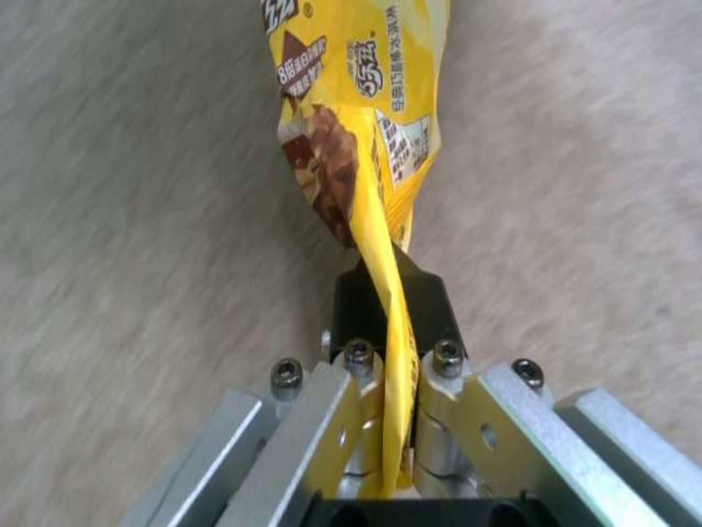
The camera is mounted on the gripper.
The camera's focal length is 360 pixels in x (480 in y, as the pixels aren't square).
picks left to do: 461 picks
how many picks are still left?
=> there are 461 picks left to do.
Please tell me the depth of the spot at pixel 456,397 as seen from the camera. I need it in inches. Number only.
=> 3.4
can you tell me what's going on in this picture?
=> a metal gripper is pinching the end of a yellow snack wrapper above a blurry beige-grey surface.
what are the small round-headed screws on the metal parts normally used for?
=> fastening parts together
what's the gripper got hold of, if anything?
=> a yellow snack wrapper
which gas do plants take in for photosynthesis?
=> carbon dioxide
Let me know whether the spot at pixel 679,282 is farther from the camera than 20 inches. Return a boolean.
=> False
Is the wrapper at 358,96 in excess of 8 inches from the lens? Return a boolean.
=> False
